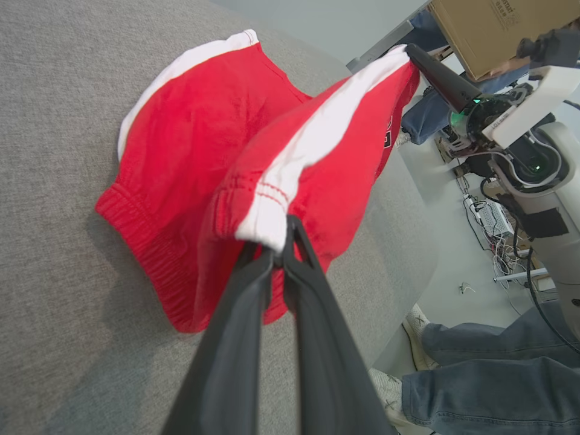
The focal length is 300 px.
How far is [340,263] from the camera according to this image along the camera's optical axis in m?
0.316

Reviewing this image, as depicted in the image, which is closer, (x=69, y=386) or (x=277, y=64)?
(x=69, y=386)

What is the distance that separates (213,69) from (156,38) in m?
0.056

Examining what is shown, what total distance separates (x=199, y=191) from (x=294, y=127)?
3.64 inches

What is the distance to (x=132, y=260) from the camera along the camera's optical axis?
15.8cm

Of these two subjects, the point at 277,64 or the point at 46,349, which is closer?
the point at 46,349

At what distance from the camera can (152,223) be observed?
16.3cm

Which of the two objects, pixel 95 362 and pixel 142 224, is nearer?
pixel 95 362

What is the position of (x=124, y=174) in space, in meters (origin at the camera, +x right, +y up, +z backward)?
(-0.095, 0.025, -0.161)

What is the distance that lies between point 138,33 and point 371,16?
0.970 metres

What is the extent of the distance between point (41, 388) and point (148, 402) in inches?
1.97

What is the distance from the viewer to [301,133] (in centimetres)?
12.4

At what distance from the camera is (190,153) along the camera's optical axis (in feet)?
0.648

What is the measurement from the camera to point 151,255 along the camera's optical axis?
0.159 metres

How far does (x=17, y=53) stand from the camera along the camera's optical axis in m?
0.147

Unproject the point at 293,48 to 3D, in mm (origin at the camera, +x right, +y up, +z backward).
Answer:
(6, 284, -479)

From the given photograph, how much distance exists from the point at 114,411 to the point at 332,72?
0.604 m

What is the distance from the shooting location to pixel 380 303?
369 millimetres

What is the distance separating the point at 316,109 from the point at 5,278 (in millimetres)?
160

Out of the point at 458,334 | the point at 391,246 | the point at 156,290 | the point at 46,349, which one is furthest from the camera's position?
the point at 458,334

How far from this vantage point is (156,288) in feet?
0.518

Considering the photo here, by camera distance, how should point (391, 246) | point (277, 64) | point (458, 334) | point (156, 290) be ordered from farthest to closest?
point (458, 334), point (391, 246), point (277, 64), point (156, 290)

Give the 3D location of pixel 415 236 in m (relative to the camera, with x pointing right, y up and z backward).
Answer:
(0.219, -0.033, -0.531)
